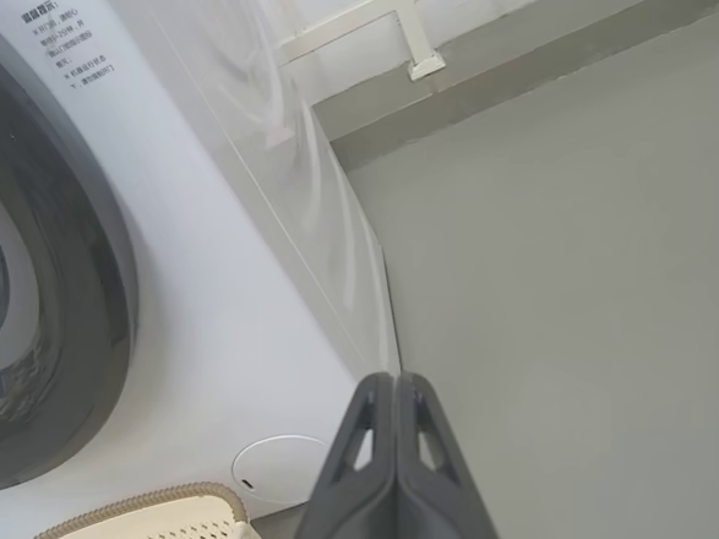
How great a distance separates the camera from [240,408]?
547 mm

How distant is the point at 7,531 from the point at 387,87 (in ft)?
3.705

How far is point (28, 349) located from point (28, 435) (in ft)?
0.269

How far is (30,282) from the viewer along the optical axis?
431mm

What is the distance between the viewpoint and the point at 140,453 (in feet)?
1.878

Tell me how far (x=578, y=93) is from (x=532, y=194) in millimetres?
340

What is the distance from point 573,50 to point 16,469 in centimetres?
119.7

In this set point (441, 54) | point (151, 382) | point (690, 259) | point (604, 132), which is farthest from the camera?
point (441, 54)

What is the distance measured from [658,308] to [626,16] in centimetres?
78.3

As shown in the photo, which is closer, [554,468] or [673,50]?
[554,468]

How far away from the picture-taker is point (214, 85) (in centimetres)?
48.5

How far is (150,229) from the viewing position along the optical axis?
1.442 feet

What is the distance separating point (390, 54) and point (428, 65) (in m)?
0.123

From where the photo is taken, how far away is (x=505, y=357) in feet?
2.336

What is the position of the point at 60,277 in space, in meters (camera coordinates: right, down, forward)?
(-0.208, 0.006, 0.423)

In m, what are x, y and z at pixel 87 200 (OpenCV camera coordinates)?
(-0.174, -0.043, 0.394)

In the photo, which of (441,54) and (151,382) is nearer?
(151,382)

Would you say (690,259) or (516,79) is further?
(516,79)

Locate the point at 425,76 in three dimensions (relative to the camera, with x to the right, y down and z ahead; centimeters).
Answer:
(14.1, -41.5, 135.8)

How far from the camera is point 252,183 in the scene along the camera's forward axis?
47.7cm

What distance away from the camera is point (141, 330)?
48.9 centimetres

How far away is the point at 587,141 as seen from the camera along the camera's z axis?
1034mm

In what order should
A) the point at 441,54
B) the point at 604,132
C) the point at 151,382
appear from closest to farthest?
the point at 151,382, the point at 604,132, the point at 441,54
